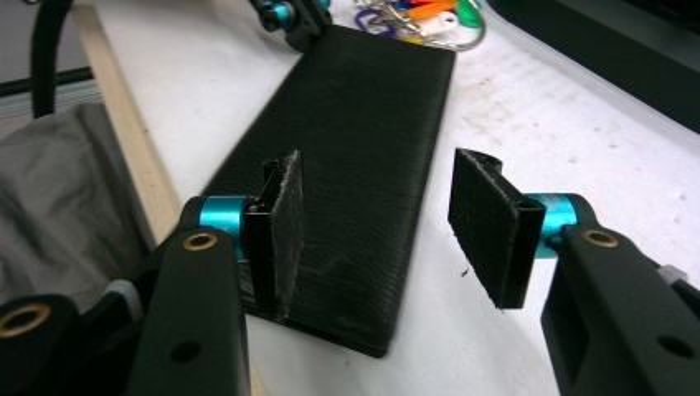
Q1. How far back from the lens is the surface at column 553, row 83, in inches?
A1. 9.7 in

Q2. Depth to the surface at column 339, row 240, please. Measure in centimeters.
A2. 15.1 cm

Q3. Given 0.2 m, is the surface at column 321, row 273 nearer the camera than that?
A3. yes

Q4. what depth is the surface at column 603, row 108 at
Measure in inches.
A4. 9.1 in

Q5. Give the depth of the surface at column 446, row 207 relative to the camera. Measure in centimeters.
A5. 17.5 cm

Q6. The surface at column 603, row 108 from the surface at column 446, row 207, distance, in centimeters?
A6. 14.5 cm

